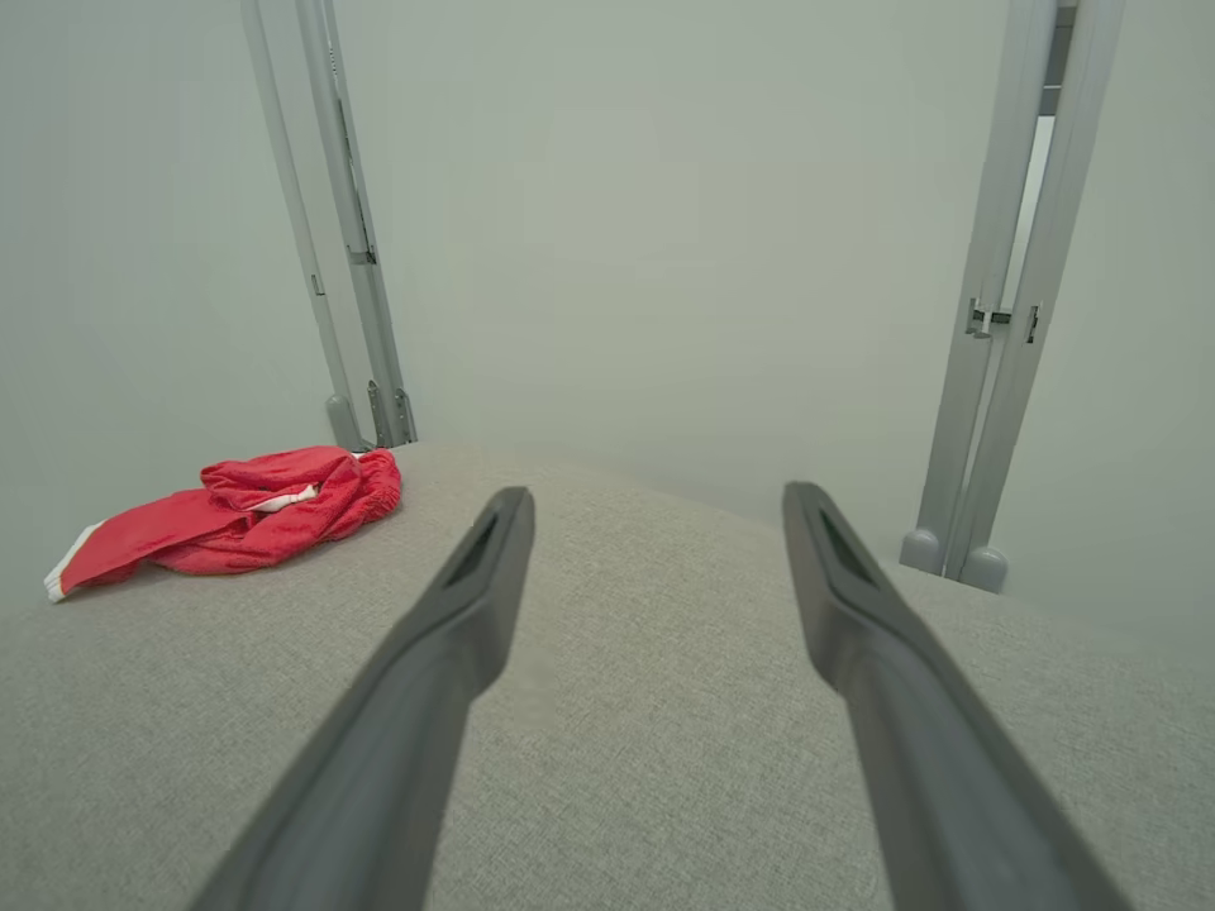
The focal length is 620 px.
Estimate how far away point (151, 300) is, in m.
0.888
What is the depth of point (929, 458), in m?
0.675
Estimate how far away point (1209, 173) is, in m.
0.460
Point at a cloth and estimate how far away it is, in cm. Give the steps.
Pixel: (284, 501)
Edges: (74, 544), (401, 488)
Apparent size = √((401 - 74)² + (544 - 488)²) = 332 px
Real size ≈ 25.0 cm
Distance = focal length · real size / apparent size = 620 · 25.0 / 332 = 46.7 cm
